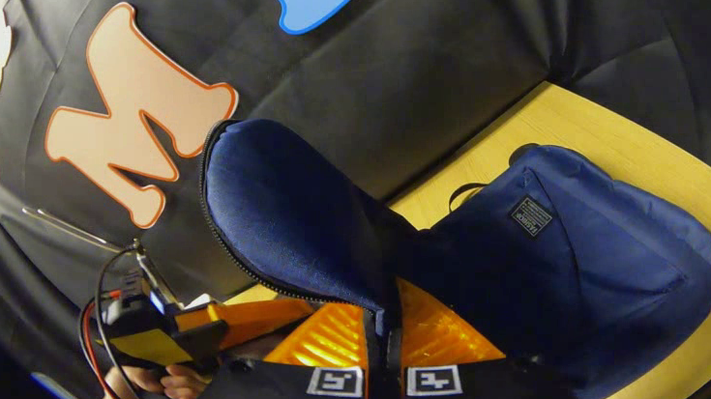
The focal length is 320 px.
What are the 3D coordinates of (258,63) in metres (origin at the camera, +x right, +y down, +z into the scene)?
(-0.129, -0.192, 0.347)

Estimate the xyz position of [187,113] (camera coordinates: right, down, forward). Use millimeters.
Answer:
(-245, -128, 380)

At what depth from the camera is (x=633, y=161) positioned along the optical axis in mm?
238

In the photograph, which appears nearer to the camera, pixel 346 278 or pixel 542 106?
pixel 346 278

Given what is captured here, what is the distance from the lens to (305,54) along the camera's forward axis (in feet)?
1.127

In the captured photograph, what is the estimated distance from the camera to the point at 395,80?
14.76 inches

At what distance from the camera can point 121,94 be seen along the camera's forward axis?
0.349m

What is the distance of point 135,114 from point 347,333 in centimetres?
47.3

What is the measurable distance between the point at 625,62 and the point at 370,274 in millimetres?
567

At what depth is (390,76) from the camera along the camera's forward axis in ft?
1.216

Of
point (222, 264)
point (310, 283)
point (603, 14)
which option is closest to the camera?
point (310, 283)

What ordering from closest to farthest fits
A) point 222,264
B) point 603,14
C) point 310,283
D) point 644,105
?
1. point 310,283
2. point 603,14
3. point 644,105
4. point 222,264

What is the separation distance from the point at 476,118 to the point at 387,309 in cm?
41.4

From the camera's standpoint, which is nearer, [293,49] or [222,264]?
[293,49]

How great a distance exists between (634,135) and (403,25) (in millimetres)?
332

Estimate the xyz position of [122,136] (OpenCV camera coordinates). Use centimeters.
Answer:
(-38.7, -9.3, 39.2)

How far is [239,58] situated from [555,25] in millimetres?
461

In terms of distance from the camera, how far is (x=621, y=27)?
28.0cm

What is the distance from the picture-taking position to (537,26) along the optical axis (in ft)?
1.055

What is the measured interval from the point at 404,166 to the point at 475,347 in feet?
1.354

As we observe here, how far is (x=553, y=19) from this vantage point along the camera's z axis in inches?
12.16

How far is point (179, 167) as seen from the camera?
43.8 centimetres
